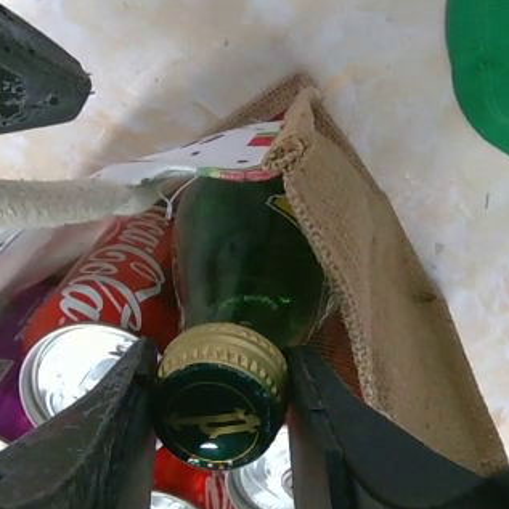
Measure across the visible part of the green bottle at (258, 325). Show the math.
Actual size ≈ 3.3 cm
Endpoints: (181, 316), (312, 332)
Apparent size = sqrt((312 - 181)^2 + (332 - 316)^2) = 132 px
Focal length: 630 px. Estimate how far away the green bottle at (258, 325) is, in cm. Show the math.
Depth = focal length * actual size / apparent size = 630 * 3.3 / 132 = 15.8 cm
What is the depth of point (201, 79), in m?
0.280
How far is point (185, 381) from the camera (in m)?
0.114
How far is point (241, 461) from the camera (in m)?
0.079
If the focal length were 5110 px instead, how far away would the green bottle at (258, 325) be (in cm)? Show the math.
Depth = focal length * actual size / apparent size = 5110 * 3.3 / 132 = 127.8 cm
